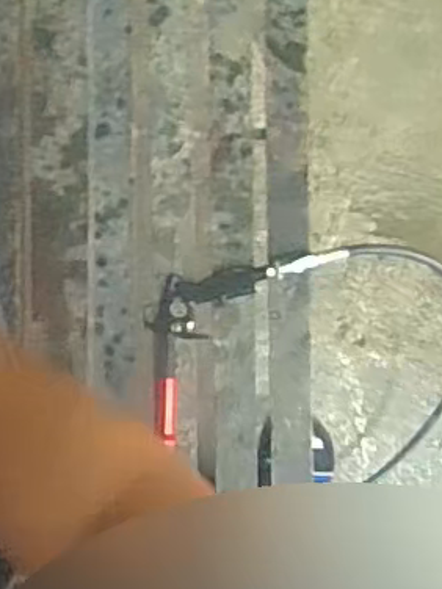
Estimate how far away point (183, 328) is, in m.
1.021
